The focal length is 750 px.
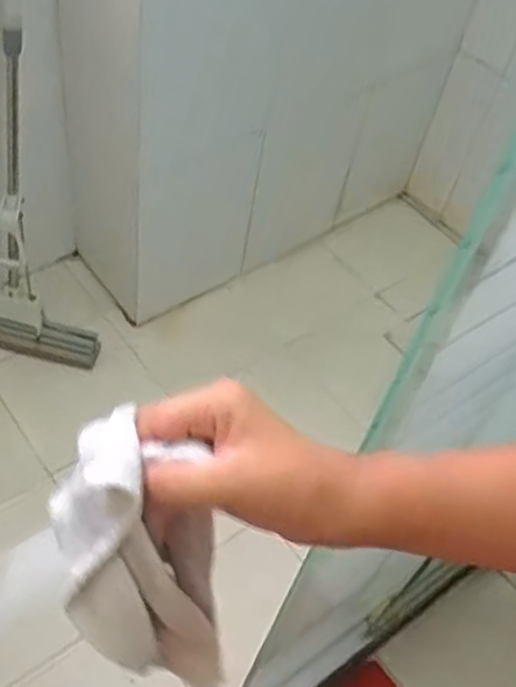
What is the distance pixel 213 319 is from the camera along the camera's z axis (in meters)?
1.78

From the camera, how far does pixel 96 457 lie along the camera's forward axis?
0.36 metres

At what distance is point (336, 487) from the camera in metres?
0.37

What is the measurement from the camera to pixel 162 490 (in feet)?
1.17

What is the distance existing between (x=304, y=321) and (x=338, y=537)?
56.99 inches

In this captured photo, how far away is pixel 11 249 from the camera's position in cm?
146.8

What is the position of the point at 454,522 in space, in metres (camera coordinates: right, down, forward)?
(0.094, 0.086, 0.375)

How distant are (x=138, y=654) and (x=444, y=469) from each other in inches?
7.15

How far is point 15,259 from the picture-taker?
148.1cm

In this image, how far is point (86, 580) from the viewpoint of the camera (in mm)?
360

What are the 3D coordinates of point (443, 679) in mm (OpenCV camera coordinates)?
(302, 556, 1288)

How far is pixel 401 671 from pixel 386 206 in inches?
48.21

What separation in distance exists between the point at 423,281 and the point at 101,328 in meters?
0.82

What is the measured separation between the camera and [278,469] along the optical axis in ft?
1.18

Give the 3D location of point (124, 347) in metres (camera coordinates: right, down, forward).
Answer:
(-0.301, 0.009, 1.648)

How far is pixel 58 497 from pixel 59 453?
1158mm

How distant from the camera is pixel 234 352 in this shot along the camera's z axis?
176.7cm
